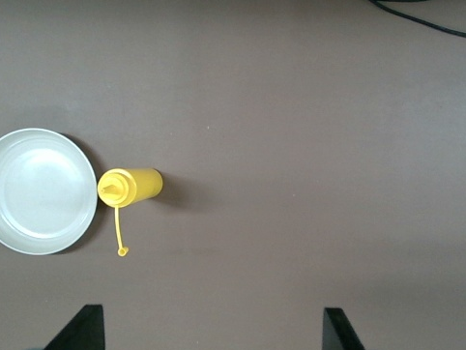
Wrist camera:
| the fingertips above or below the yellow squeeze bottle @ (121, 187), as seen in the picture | Below. |
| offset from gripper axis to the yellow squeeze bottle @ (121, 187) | Left 5.1 inches, up 0.7 inches. |
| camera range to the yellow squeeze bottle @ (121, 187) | 17.5 inches. |
